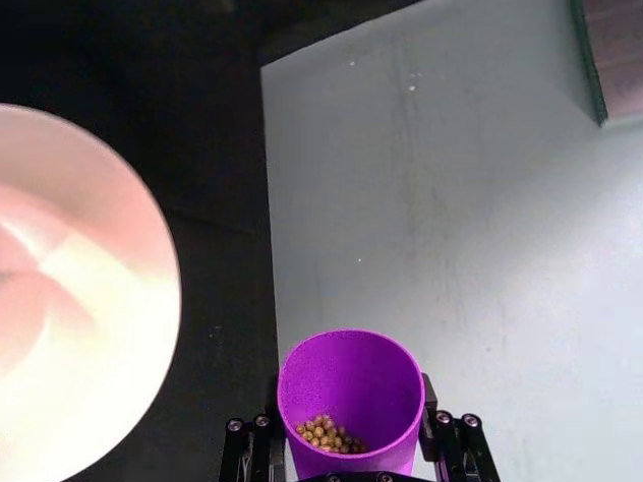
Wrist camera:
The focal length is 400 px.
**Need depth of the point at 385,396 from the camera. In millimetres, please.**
approximately 161 millimetres

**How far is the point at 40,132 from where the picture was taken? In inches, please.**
approximately 6.0 inches

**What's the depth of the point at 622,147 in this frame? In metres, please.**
approximately 0.640 metres

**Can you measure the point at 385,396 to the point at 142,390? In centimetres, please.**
approximately 10.8 centimetres

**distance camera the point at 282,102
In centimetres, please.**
approximately 86.1 centimetres

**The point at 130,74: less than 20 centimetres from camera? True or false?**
false

